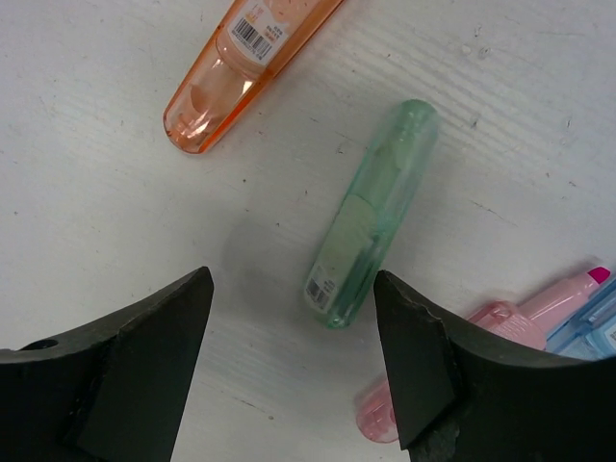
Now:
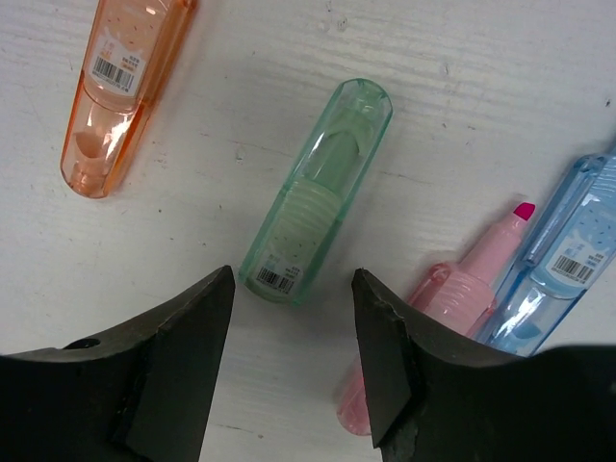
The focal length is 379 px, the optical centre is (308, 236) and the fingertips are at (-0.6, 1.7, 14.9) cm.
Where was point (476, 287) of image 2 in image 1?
[532, 332]
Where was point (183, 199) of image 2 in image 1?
[271, 175]
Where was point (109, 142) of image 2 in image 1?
[222, 103]
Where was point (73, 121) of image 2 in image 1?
[193, 73]
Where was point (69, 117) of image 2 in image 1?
[190, 68]
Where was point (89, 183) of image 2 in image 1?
[188, 136]
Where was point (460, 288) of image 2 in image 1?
[516, 329]
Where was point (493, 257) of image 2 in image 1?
[556, 309]
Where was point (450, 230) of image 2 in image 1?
[516, 273]
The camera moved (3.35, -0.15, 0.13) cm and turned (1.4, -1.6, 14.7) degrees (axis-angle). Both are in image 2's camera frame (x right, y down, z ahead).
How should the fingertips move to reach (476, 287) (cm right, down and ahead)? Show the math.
In image 1: (532, 332)
Lens distortion: small
With the camera's turn undone = (532, 332) rotated by (-1.4, 1.6, -14.7) degrees = (566, 281)
Parallax in x = 566 − 476 = 90 px
Pixels from centre = 566 − 308 = 258 px
Depth = (focal length × move right − pixels from centre × move ahead) / parallax = (379 × 3.35 − 258 × 0.13) / 90 = (1269.65 − 33.54) / 90 = 1236.11 / 90 = 13.7 cm
Right of the camera = (x − centre x) × depth / focal length = (476 − 308) × 13.7 / 379 = 6.1 cm
Down from the camera = (y − centre y) × depth / focal length = (287 − 236) × 13.7 / 379 = 1.8 cm
From the fingertips = (right, down, depth) − fingertips = (6.1, 1.8, 13.7) − (-0.6, 1.7, 14.9) = (6.7, 0.1, -1.2) cm
Between the fingers? no
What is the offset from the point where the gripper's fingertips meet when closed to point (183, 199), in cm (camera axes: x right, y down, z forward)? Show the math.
In image 1: (271, 175)
Lens distortion: small
With the camera's turn undone = (271, 175) rotated by (-1.4, 1.6, -14.7) degrees = (269, 194)
Parallax in x = 269 − 183 = 86 px
Pixels from centre = 269 − 308 = -39 px
Depth = (focal length × move right − pixels from centre × move ahead) / parallax = (379 × 3.35 − (-39) × 0.13) / 86 = (1269.65 − (-5.07)) / 86 = 1274.72 / 86 = 14.8 cm
Right of the camera = (x − centre x) × depth / focal length = (183 − 308) × 14.8 / 379 = -4.9 cm
Down from the camera = (y − centre y) × depth / focal length = (199 − 236) × 14.8 / 379 = -1.4 cm
From the fingertips = (right, down, depth) − fingertips = (-4.9, -1.4, 14.8) − (-0.6, 1.7, 14.9) = (-4.3, -3.1, -0.1) cm
Between the fingers? no
